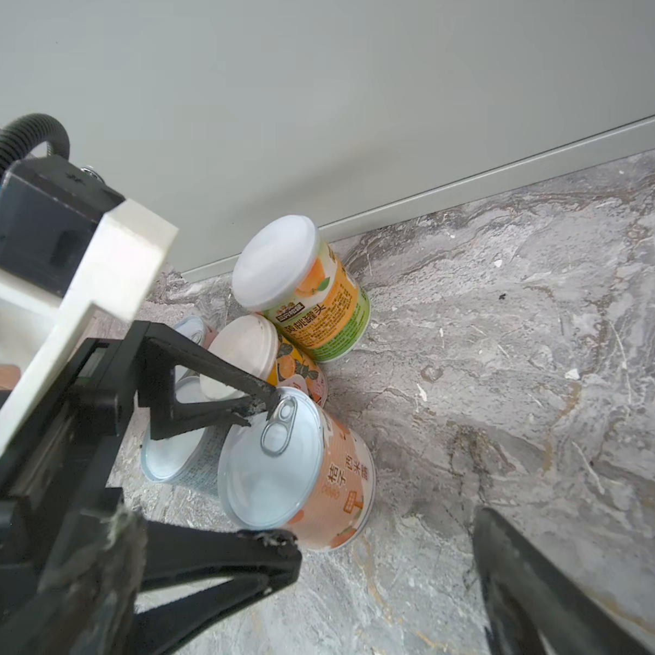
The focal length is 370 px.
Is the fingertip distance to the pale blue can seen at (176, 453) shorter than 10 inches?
yes
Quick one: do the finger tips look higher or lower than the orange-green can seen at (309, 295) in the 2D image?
lower
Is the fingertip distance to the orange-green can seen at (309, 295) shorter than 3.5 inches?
no
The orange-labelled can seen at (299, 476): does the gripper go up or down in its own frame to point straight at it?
down
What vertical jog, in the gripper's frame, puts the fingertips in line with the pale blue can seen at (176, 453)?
down by 4.1 inches
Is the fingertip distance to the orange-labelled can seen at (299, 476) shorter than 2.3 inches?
no
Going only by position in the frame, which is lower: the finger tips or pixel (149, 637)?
pixel (149, 637)
